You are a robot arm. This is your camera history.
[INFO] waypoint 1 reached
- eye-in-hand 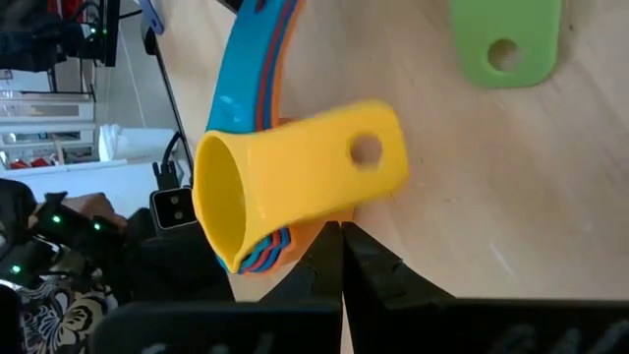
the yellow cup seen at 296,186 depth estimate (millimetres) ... 115
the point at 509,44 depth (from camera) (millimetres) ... 107
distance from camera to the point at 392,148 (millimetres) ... 115
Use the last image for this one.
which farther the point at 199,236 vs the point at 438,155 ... point at 199,236
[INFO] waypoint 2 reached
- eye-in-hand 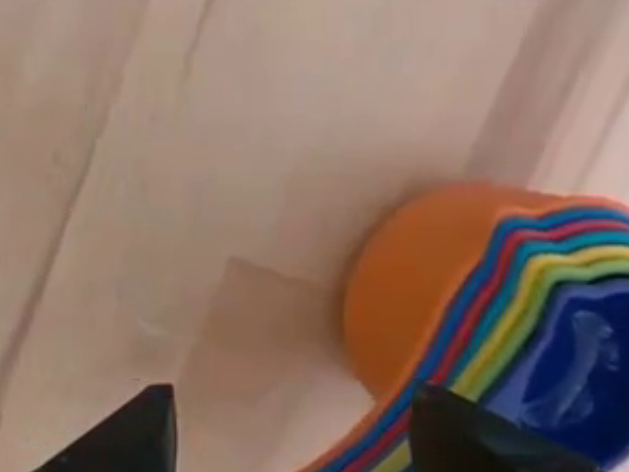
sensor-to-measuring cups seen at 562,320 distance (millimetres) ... 170
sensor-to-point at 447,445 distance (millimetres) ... 92
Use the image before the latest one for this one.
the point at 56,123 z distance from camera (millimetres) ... 3389
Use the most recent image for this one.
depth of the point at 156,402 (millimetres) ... 94
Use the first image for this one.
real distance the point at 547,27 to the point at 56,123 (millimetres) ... 4356
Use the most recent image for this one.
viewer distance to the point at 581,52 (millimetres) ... 241
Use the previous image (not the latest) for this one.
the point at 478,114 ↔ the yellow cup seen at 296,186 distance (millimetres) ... 75
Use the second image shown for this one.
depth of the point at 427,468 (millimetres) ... 99
